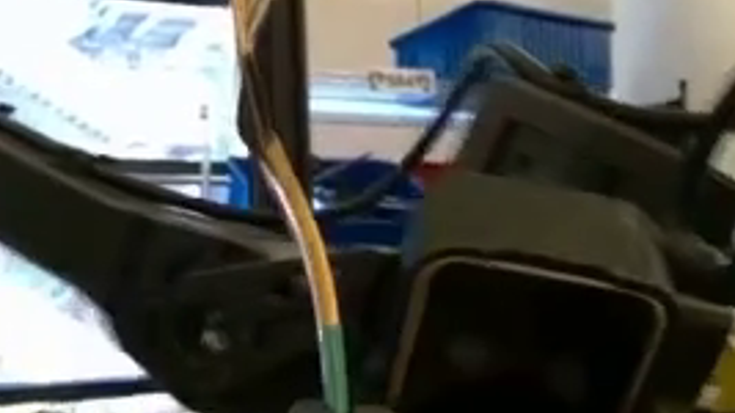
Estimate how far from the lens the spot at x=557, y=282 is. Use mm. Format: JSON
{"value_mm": 161}
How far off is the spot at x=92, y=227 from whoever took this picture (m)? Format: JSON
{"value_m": 0.279}
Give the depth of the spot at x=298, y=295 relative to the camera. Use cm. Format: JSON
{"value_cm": 23.6}
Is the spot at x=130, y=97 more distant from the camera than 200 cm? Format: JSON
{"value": true}
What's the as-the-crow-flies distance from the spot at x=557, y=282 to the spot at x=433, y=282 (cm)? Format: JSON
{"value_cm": 2.1}
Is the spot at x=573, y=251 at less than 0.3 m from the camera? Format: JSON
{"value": true}
